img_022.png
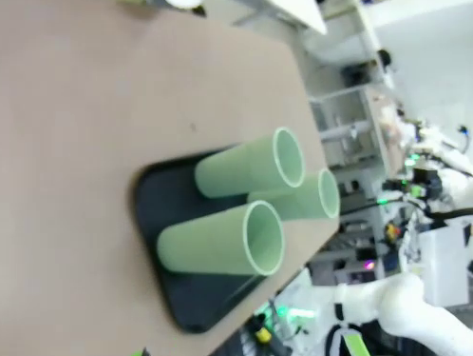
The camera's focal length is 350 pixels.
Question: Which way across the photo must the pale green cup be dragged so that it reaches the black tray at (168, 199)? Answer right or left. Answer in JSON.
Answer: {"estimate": "left"}

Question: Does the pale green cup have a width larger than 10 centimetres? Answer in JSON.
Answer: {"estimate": false}

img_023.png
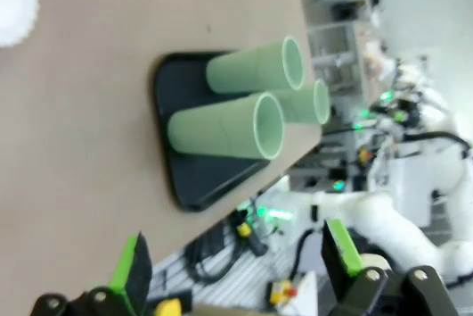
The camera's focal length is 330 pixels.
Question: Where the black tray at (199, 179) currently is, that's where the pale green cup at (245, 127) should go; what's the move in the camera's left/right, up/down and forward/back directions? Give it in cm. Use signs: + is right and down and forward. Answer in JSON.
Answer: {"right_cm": -6.2, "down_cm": 9.3, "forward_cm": 14.0}

